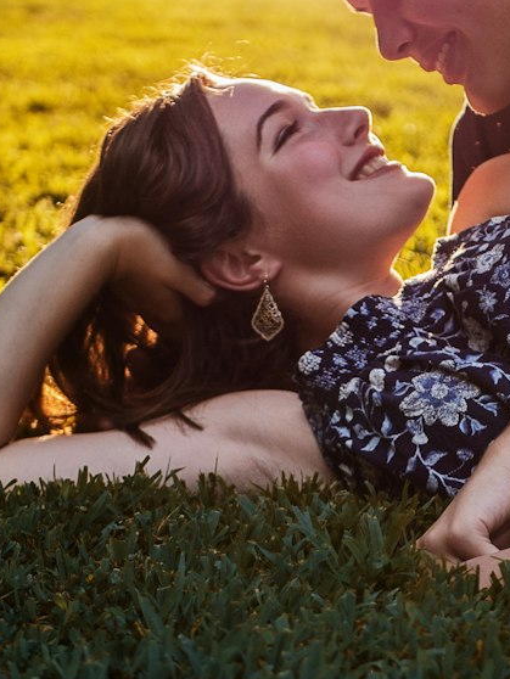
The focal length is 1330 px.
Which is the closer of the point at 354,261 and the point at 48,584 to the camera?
the point at 48,584

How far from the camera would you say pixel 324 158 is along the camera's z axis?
3.34m

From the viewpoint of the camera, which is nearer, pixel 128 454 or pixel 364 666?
pixel 364 666

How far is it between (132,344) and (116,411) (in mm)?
249

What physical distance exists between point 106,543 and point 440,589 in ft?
2.25

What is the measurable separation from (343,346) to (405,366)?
0.18 metres

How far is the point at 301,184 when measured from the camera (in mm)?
3329

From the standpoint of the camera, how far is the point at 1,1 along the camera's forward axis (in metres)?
21.7

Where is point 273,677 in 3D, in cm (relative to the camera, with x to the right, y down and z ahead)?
(3, 52, 201)

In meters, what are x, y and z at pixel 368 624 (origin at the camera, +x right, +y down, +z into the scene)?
(0.19, 0.47, 2.17)

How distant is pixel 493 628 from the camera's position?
210 cm

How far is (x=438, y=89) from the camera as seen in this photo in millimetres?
11235

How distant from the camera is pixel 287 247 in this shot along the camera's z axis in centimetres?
338

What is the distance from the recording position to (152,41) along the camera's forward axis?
15187mm

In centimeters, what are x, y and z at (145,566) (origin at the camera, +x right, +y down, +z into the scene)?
(-20, 42, 250)

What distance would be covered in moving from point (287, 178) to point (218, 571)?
1.22m

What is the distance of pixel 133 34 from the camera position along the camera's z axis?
629 inches

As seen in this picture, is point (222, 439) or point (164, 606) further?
point (222, 439)

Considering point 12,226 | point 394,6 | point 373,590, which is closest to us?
point 373,590

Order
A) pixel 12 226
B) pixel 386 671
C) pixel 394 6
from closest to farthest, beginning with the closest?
pixel 386 671 < pixel 394 6 < pixel 12 226

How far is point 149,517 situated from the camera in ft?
9.08

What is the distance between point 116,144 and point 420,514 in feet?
4.17

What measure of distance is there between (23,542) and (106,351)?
0.87m
